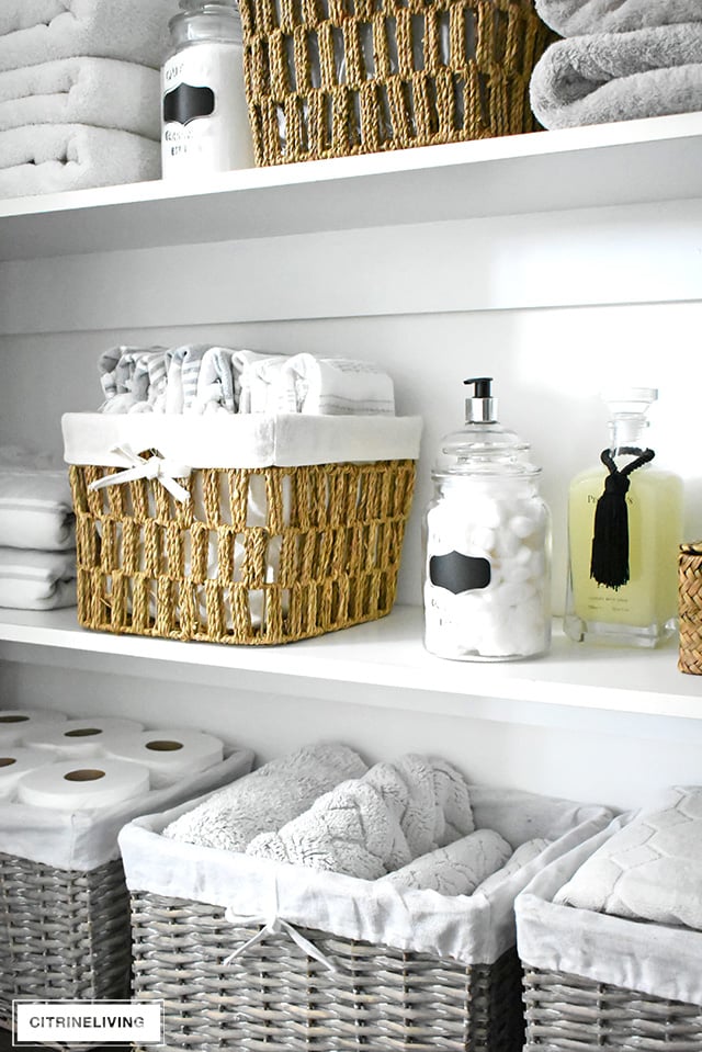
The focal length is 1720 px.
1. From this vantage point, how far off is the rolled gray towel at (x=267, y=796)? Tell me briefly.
Looking through the camera, the rolled gray towel at (x=267, y=796) is about 155cm away.
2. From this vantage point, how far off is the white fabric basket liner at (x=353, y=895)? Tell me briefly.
Looking through the camera, the white fabric basket liner at (x=353, y=895) is about 138cm away.
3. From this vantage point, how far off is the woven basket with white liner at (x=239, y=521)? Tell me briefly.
Looking through the camera, the woven basket with white liner at (x=239, y=521) is about 146cm away.
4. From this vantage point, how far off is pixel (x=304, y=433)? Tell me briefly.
Looking through the camera, pixel (x=304, y=433) is about 146cm away.
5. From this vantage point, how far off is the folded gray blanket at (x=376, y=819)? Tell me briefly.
Looking through the camera, the folded gray blanket at (x=376, y=819) is about 148cm away.
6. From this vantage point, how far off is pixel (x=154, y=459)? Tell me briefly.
Looking through the camera, pixel (x=154, y=459) is about 148cm away.
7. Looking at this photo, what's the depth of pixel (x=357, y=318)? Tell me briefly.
The depth of pixel (x=357, y=318) is 168cm.
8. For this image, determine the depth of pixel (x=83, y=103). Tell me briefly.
Pixel (x=83, y=103) has a depth from the camera of 159cm.
